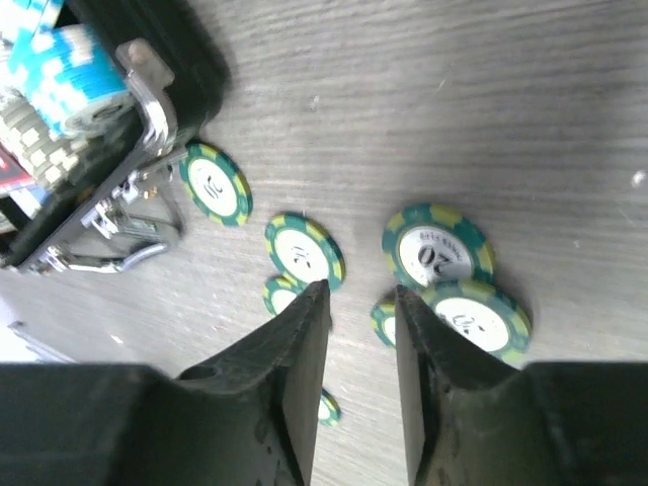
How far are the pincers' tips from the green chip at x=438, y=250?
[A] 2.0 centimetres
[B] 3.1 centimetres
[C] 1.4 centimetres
[B]
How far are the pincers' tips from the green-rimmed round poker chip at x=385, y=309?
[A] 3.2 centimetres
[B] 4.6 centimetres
[A]
